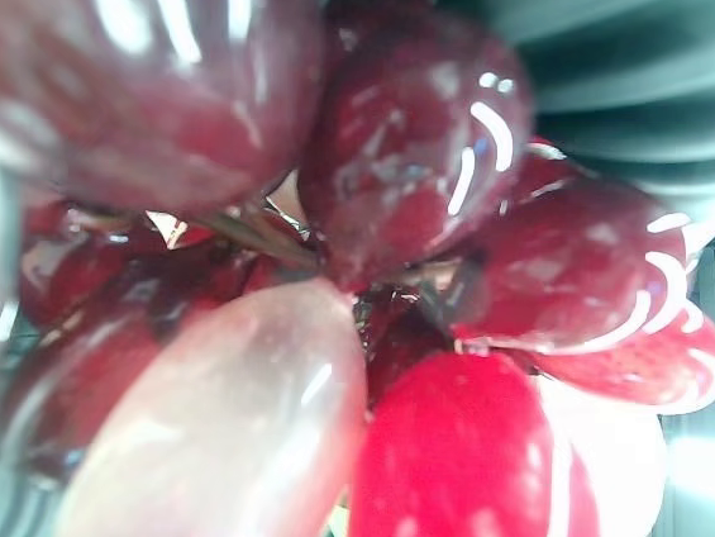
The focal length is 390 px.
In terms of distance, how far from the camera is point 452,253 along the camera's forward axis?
0.07 meters

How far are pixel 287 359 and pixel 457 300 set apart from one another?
3.0 centimetres

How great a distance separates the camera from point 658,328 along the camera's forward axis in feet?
0.22

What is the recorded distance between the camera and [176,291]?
6.2cm

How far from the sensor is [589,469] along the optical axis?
6.3 cm

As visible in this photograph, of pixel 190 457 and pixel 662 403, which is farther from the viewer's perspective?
pixel 662 403

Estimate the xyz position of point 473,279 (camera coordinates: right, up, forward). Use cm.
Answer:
(1.9, -0.2, 6.6)

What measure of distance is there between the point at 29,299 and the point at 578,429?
9.9cm

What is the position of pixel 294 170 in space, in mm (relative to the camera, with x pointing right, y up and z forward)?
(-10, 16, 65)

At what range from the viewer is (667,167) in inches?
2.44

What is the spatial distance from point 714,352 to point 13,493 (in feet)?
0.42

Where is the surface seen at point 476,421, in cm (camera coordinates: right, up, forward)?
(1.7, -2.2, 5.6)

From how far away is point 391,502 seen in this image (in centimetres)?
5.2

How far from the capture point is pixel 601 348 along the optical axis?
0.07 metres

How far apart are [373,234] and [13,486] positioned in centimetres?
7.5

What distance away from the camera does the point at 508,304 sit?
0.212 ft

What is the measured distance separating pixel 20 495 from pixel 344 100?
3.33 inches

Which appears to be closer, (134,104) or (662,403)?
(134,104)

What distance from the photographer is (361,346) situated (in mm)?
70

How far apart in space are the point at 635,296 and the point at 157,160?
72 millimetres

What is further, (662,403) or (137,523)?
(662,403)
